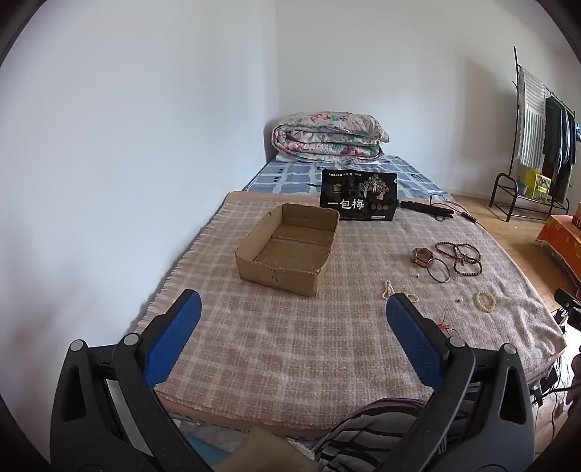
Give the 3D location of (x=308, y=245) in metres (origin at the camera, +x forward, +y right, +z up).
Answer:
(0.538, 0.042, -0.040)

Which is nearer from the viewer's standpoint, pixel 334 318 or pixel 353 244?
pixel 334 318

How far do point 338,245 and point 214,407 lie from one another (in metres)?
0.443

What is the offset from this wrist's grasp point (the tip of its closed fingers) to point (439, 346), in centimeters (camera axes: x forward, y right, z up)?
(-6.9, 5.5, -0.9)

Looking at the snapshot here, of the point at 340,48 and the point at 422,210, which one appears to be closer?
the point at 422,210

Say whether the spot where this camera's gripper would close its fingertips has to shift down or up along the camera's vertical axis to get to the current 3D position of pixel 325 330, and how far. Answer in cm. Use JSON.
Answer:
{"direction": "down", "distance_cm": 13.1}

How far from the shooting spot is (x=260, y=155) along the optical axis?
1250 millimetres

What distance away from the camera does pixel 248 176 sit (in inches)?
41.96

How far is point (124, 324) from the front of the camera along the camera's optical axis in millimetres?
303

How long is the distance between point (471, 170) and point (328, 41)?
1771 millimetres

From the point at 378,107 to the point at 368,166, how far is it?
0.685 m

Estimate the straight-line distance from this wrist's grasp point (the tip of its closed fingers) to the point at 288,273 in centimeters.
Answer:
25.3

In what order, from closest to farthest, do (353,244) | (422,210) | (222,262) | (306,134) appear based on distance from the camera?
(222,262) → (353,244) → (422,210) → (306,134)

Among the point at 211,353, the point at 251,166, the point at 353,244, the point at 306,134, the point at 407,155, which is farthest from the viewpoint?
the point at 407,155

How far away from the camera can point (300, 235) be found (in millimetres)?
579

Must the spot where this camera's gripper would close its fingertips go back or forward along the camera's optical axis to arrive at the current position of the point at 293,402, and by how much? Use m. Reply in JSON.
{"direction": "forward", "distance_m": 0.098}

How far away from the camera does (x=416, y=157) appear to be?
1.689 meters

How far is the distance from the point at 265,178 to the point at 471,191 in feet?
6.830

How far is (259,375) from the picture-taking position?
0.870 ft

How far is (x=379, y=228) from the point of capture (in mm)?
610

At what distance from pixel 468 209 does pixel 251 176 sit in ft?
5.857

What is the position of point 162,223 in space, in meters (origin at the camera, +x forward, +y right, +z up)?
(0.444, -0.288, 0.012)

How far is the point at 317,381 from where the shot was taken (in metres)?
0.259

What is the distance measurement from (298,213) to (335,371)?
0.421m

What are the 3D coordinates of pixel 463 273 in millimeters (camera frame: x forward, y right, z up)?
(405, 404, -104)

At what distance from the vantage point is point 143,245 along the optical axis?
38.0 centimetres

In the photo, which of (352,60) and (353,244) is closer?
(353,244)
